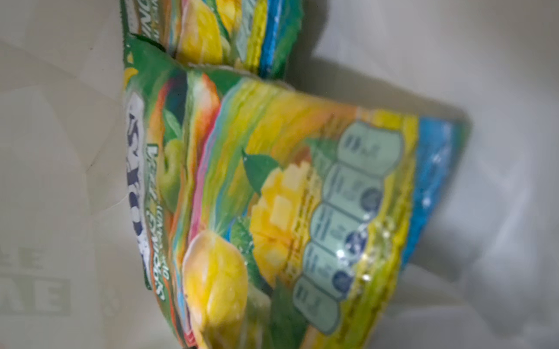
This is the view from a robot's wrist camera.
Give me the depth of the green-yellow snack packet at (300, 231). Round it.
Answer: Depth: 7 cm.
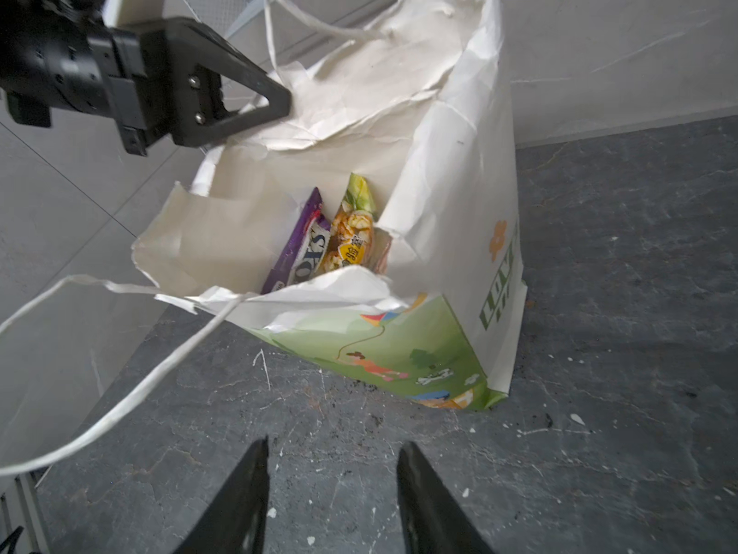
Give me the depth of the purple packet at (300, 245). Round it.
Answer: Depth: 28 cm.
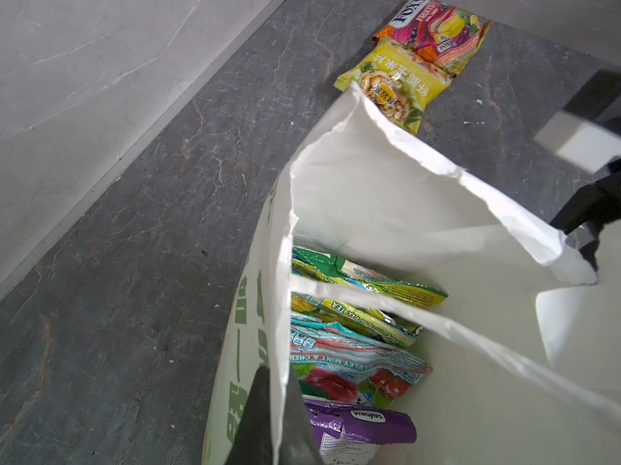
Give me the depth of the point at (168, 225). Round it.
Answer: Depth: 35 cm.
